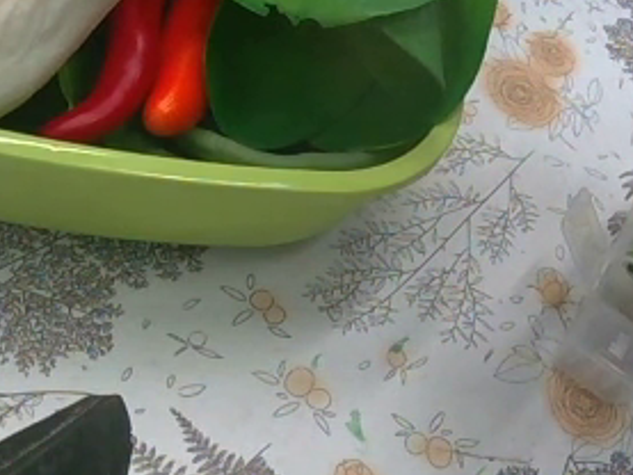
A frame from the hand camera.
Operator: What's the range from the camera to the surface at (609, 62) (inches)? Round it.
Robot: 20 in
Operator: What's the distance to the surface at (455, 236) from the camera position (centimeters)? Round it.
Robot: 40 cm
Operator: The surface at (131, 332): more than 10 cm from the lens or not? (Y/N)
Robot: Y
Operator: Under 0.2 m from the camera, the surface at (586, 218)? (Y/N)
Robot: N
